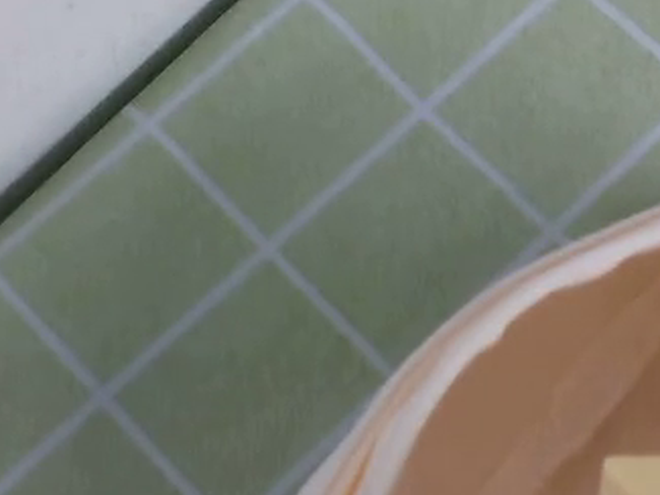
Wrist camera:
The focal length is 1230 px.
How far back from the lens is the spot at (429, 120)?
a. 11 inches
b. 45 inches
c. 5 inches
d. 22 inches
a.
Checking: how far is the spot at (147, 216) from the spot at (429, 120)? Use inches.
3 inches
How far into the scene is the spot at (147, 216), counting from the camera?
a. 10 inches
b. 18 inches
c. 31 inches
a.
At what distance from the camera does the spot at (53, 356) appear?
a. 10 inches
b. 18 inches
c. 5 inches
a.
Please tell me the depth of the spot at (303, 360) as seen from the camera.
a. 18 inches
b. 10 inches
b.
